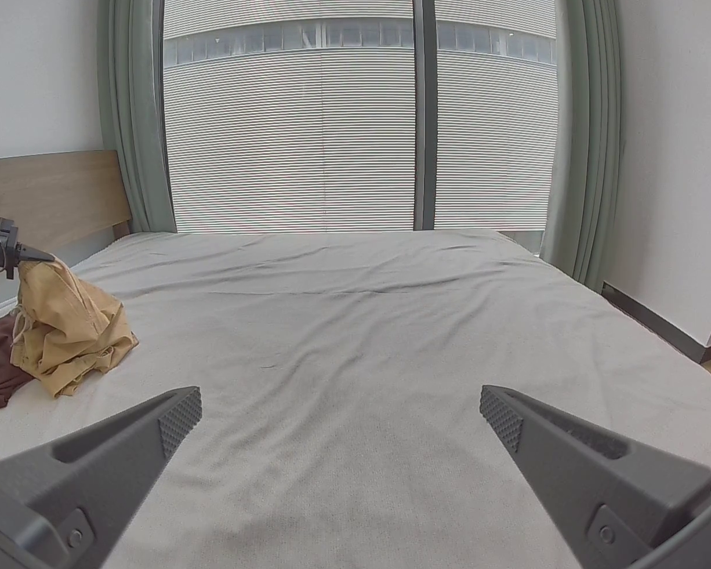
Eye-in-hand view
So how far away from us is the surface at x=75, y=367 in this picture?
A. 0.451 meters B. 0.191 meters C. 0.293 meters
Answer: A.
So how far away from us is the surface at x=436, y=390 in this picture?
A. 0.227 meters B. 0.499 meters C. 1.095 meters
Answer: B.
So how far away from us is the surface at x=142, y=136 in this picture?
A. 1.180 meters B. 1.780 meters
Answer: A.
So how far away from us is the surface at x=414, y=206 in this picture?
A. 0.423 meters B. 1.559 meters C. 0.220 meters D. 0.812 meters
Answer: B.
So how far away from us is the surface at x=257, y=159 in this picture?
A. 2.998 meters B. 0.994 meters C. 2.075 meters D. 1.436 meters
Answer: D.
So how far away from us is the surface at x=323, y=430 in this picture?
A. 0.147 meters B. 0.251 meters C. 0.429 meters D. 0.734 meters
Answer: C.
